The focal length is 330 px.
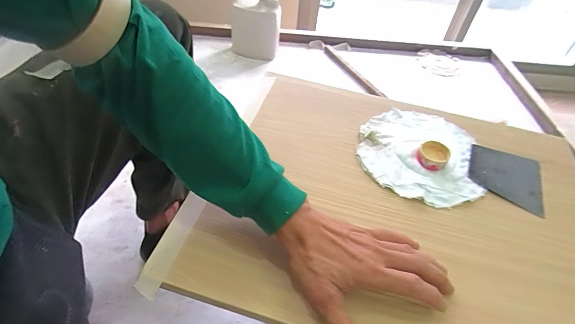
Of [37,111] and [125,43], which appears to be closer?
[125,43]

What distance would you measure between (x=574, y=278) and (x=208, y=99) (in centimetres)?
43.5

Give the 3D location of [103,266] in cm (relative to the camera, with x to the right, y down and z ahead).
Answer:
(-39.0, 22.2, 70.8)

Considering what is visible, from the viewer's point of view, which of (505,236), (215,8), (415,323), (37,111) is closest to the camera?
(415,323)

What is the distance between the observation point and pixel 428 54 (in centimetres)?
149.2

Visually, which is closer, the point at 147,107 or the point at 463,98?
the point at 147,107

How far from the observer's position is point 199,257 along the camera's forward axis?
0.354 meters

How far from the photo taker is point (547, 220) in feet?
1.382

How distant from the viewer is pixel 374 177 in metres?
0.444

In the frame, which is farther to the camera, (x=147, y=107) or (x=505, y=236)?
(x=505, y=236)

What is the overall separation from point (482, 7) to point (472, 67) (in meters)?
1.366

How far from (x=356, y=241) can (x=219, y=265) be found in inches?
5.69

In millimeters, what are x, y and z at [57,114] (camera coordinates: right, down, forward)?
(-310, -64, 451)

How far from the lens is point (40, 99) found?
0.441m

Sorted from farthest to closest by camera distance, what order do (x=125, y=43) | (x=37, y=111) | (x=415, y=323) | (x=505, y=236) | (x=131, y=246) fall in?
(x=131, y=246) > (x=37, y=111) > (x=505, y=236) > (x=415, y=323) > (x=125, y=43)

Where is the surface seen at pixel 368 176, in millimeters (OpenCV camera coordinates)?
(109, 19, 447)

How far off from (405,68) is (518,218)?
3.870 feet

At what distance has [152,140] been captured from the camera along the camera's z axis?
0.323 meters

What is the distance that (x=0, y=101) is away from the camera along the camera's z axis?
0.425 m

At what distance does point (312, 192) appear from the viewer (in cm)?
42.8

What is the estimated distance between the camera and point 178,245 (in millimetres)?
361

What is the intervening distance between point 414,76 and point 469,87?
0.223m

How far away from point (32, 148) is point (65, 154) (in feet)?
0.123
